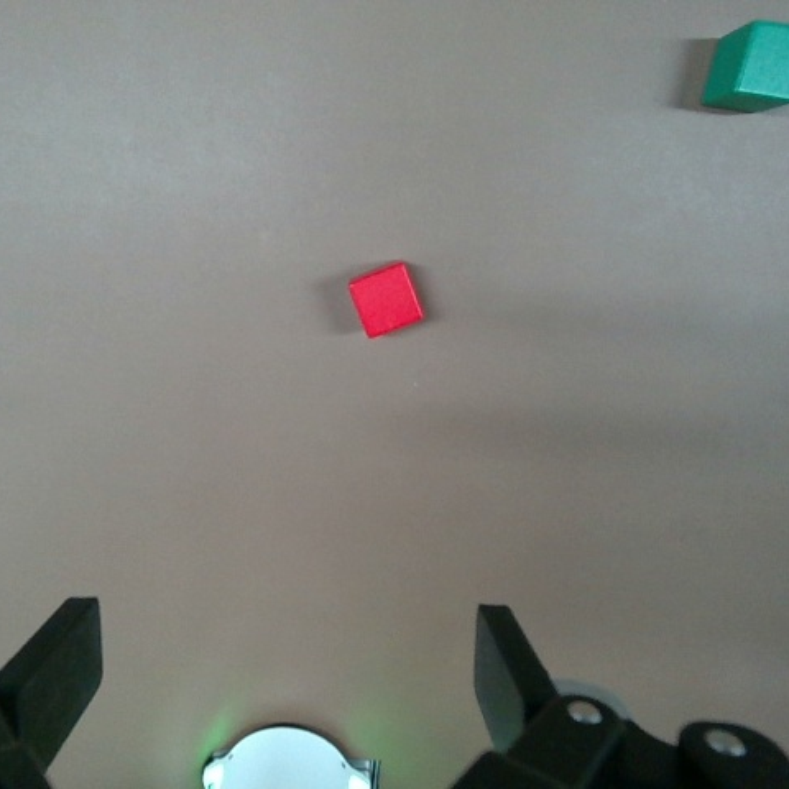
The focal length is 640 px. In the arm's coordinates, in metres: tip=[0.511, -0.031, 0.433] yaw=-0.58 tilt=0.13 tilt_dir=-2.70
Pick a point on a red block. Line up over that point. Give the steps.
Red block: at (387, 304)
Spot straight below the gripper: (349, 373)
Gap right in the image: about 0.035 m
Gap up in the image: about 0.066 m
Image right, in the arm's axes = (cos(yaw), sin(yaw)) = (cos(-0.58), sin(-0.58)) = (0.836, -0.548)
Image up, in the arm's axes = (-sin(yaw), cos(yaw)) = (0.548, 0.836)
Move = gap right * image right + gap up * image up = 0.035 * (0.836, -0.548) + 0.066 * (0.548, 0.836) = (0.065, 0.036) m
New position = tip + move = (0.511, -0.031) + (0.065, 0.036) = (0.576, 0.005) m
Length of the move = sqrt(0.065^2 + 0.036^2) = 0.074 m
Lined up before moving (within 0.02 m)? 0.074 >= 0.02, so no
